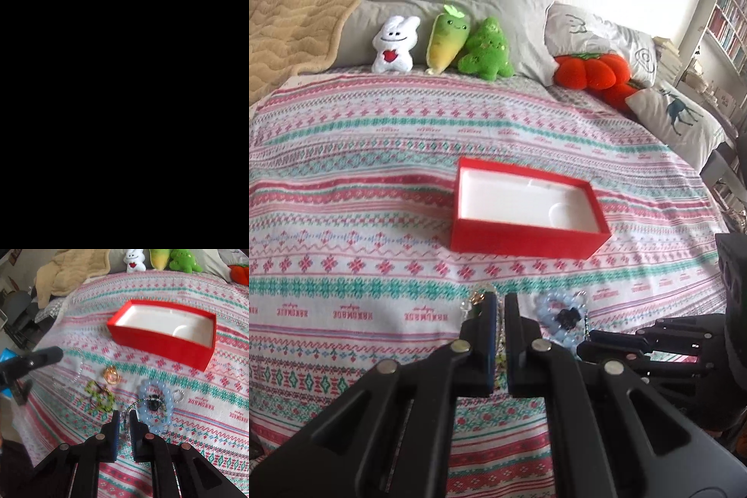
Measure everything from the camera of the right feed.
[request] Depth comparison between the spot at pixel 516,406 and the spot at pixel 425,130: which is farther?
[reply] The spot at pixel 425,130
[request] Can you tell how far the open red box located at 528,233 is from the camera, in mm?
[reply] About 235 millimetres
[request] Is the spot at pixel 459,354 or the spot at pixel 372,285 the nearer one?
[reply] The spot at pixel 459,354
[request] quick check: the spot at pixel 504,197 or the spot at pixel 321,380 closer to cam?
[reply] The spot at pixel 321,380
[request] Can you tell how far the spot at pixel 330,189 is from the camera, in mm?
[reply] About 236 millimetres
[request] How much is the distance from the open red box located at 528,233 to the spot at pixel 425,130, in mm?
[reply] About 262 millimetres
